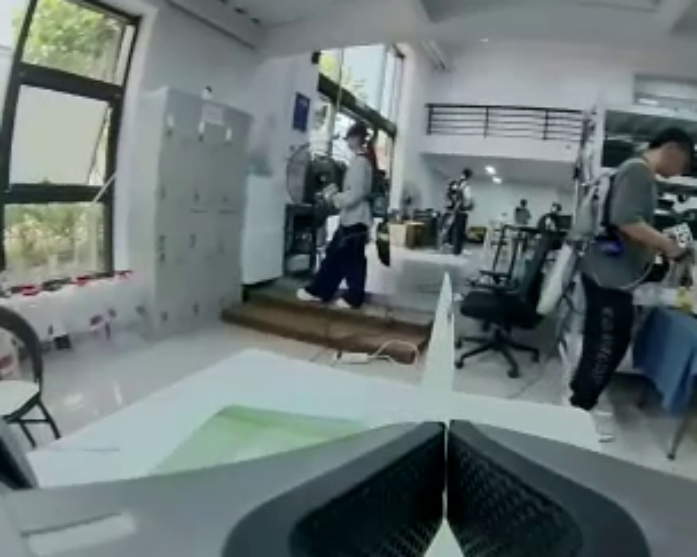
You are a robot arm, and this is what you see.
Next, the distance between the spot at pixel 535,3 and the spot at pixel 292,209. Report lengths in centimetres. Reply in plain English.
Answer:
The distance separating the spot at pixel 535,3 and the spot at pixel 292,209 is roughly 317.7 cm.
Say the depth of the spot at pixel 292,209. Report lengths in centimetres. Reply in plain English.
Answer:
The estimated depth of the spot at pixel 292,209 from the camera is 399.6 cm.
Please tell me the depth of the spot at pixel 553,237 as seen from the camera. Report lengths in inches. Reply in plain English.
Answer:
The distance between the lens and the spot at pixel 553,237 is 78.5 in.
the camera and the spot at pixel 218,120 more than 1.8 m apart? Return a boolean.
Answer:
true
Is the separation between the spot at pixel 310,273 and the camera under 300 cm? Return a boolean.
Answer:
false
